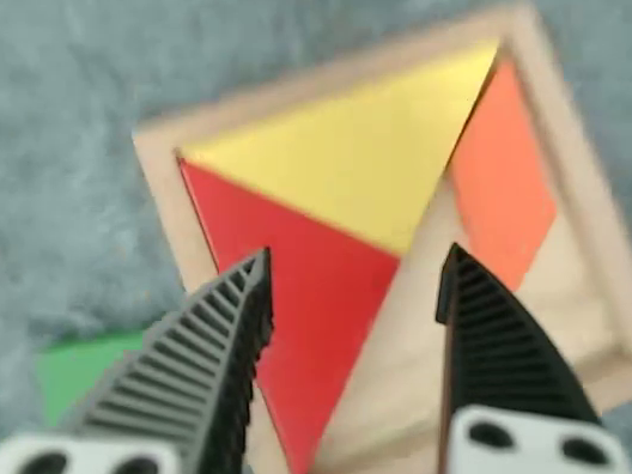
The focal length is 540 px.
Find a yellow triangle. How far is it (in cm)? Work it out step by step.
Pixel: (356, 159)
Opposite edges: (337, 94), (391, 251)
Apparent size = sqrt((391 - 337)**2 + (251 - 94)**2) = 166 px
Physical size ~ 4.8 cm
Depth = focal length * physical size / apparent size = 540 * 4.8 / 166 = 15.6 cm
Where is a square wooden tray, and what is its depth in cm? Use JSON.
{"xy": [380, 438], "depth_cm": 15.7}
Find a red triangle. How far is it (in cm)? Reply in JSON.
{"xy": [332, 277], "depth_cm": 15.4}
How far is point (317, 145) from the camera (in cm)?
15.6
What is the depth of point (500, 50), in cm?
16.1
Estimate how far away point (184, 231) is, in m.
0.15
